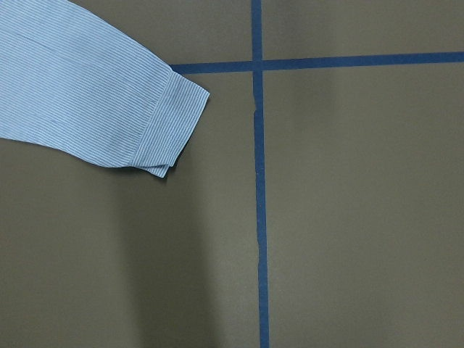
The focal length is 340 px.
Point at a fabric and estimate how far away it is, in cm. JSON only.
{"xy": [85, 93], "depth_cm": 34.5}
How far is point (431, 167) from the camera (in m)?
0.342
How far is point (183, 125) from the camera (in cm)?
34.5
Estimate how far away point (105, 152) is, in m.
0.345
